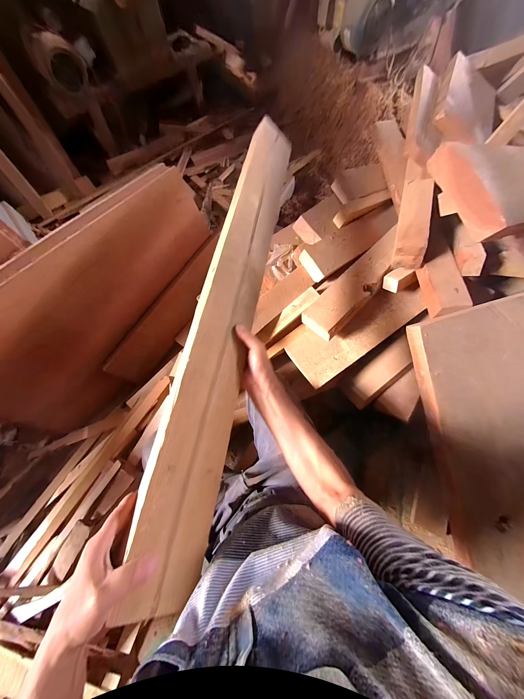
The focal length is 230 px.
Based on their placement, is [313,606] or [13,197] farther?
[13,197]

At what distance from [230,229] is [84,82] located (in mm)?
1355

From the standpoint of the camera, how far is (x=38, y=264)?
61.8 cm

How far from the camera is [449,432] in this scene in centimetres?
57.0

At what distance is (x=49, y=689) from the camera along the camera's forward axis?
243 mm

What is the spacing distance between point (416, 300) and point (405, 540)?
2.326ft

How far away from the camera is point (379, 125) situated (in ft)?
2.915

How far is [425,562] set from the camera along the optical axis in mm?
213

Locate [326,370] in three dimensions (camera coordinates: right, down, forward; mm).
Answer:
(207, 67, 730)

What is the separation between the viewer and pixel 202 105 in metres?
1.421

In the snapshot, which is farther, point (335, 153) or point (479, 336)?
point (335, 153)

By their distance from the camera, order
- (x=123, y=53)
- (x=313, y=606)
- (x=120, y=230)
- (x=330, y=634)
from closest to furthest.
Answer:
(x=330, y=634) → (x=313, y=606) → (x=120, y=230) → (x=123, y=53)

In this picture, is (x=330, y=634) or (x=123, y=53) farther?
(x=123, y=53)

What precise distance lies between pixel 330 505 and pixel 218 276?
44.0cm

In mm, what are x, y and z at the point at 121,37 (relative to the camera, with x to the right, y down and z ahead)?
(-647, -1442, 1046)

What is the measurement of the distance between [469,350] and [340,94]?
1.492 metres

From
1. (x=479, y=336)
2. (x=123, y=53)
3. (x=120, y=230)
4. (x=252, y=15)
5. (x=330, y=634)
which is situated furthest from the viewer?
(x=252, y=15)

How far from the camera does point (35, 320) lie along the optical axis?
68.0 cm

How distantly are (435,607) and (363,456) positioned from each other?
73.9 cm

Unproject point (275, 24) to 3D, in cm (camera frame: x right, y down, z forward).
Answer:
(7.9, -186.9, 130.4)

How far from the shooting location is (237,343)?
0.436 meters

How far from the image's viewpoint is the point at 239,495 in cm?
49.5

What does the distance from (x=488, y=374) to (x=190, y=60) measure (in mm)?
2045
